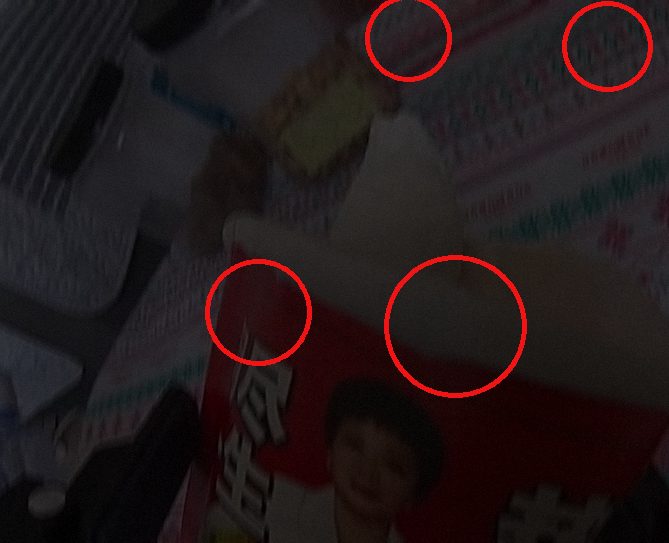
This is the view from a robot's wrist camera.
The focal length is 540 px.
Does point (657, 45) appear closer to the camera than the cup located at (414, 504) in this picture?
no
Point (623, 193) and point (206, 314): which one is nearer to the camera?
point (623, 193)
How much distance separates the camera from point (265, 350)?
about 0.080 m
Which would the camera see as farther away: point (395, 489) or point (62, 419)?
point (62, 419)
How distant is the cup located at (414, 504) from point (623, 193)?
about 0.212 m
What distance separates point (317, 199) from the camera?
about 0.365 m
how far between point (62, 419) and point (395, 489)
about 1.230 m
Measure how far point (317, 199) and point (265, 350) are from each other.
about 0.292 m
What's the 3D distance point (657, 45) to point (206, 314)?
about 0.353 m
